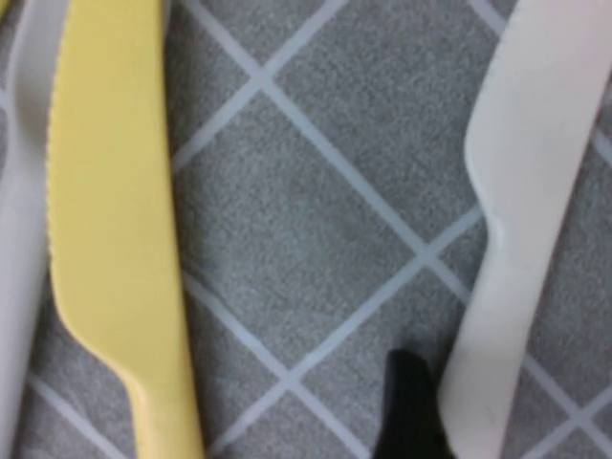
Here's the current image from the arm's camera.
How far is the yellow knife at (111, 220) from where the picture was taken?

107 mm

In this picture, how far from the camera is the spot at pixel (150, 81)?

105 mm

The spot at pixel (258, 392) is how far from the camera?

123 mm

Taking depth into account, what's the distance between the yellow knife at (111, 220) and the spot at pixel (258, 392)?

47 mm

